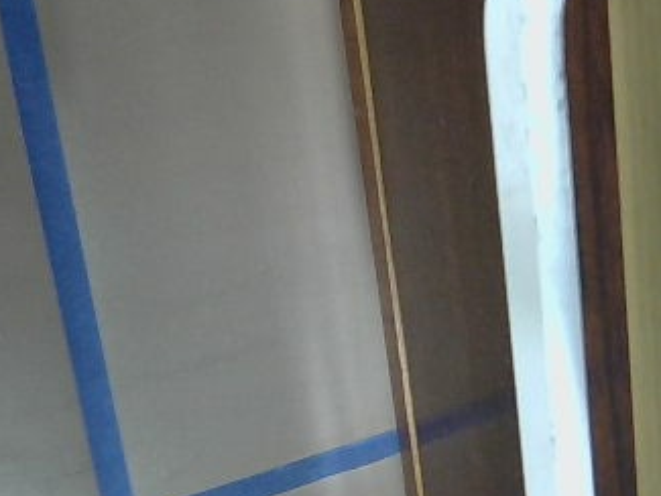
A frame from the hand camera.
> Work out how far the spot at column 102, row 171 is from the camera's viewpoint.
[a] 9.2 centimeters
[b] 28.1 centimeters
[c] 16.1 centimeters
[d] 5.3 centimeters
[b]
> Work out how far the spot at column 45, row 47 is from the camera's viewpoint.
[a] 26.7 centimeters
[b] 41.4 centimeters
[a]
> Work out how far the spot at column 281, row 147 is from the camera's viewpoint.
[a] 60.0 centimeters
[b] 30.1 centimeters
[c] 7.6 centimeters
[d] 15.1 centimeters
[b]
> Work out how far the spot at column 108, row 466 is from the camera's viewpoint.
[a] 45.2 centimeters
[b] 20.7 centimeters
[c] 66.8 centimeters
[d] 30.5 centimeters
[d]
